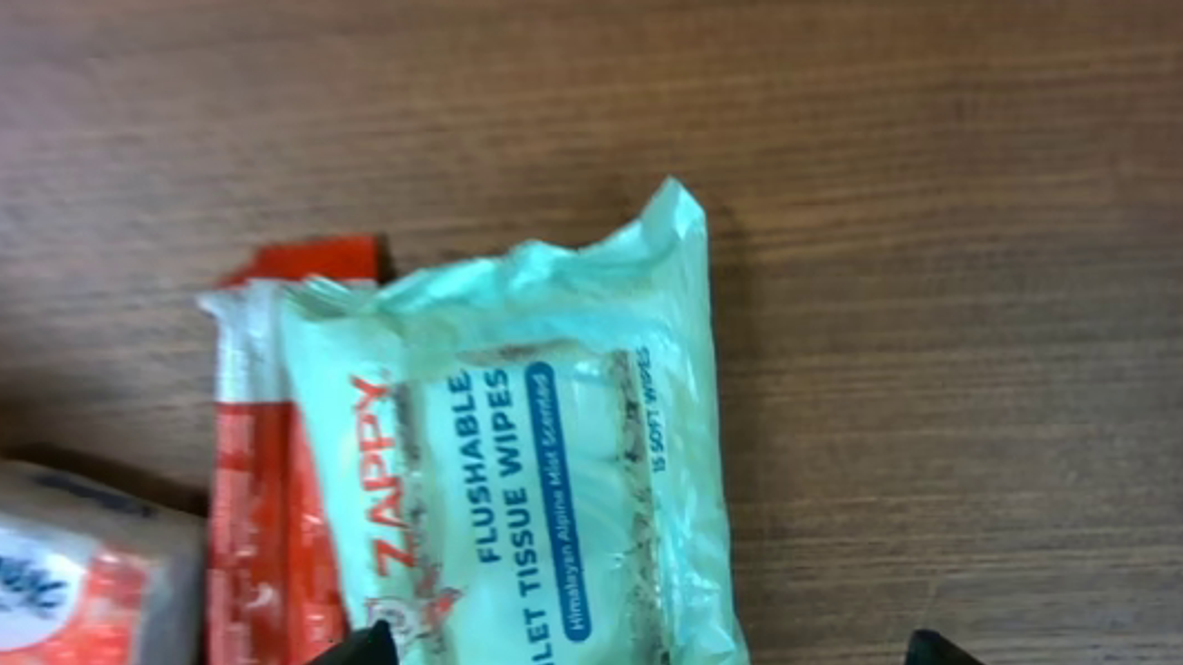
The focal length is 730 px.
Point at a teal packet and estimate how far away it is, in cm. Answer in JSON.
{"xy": [507, 398], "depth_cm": 11.9}
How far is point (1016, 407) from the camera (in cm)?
15.5
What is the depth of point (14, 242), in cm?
14.7
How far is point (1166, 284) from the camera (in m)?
0.154
